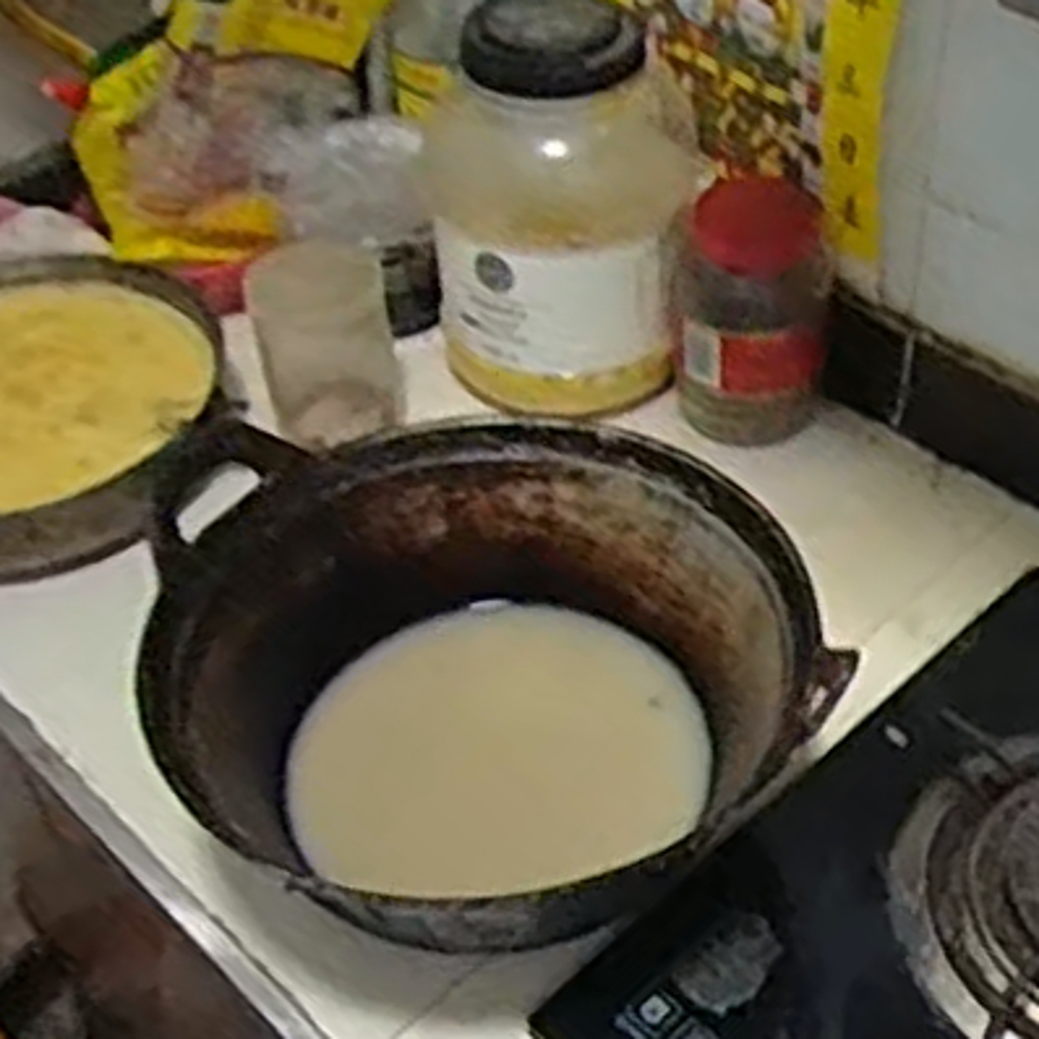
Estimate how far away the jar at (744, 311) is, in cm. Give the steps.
Edges: (753, 176), (753, 446)
True size ~ 17.2 cm
Size in pixels = 446 - 176 = 270 px
Focal length ~ 1560 px
Distance = focal length * true size / size in pixels = 1560 * 17.2 / 270 = 99.4 cm
